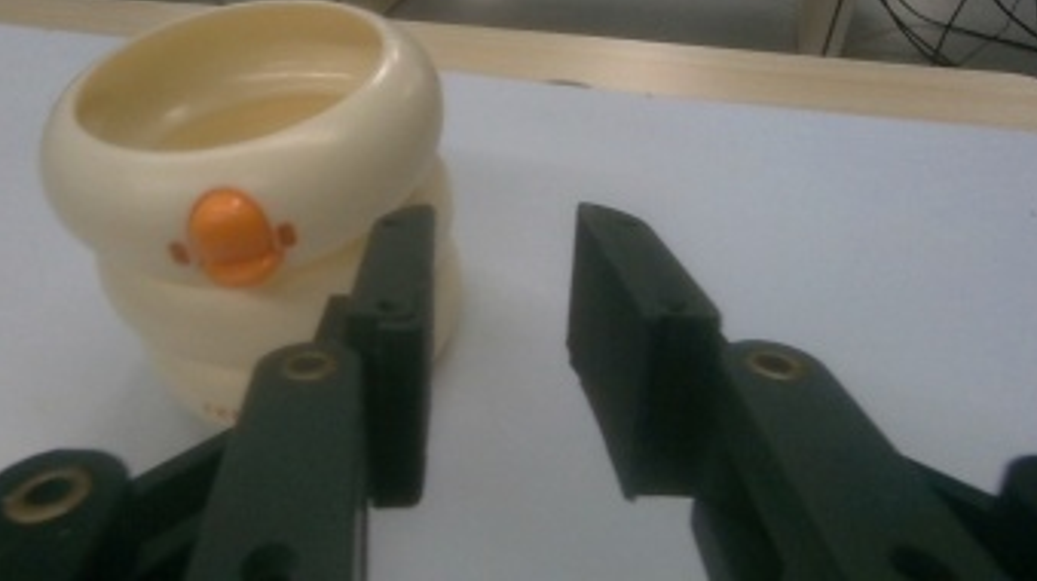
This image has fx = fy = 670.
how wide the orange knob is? About 0.7 inches, judging by the image.
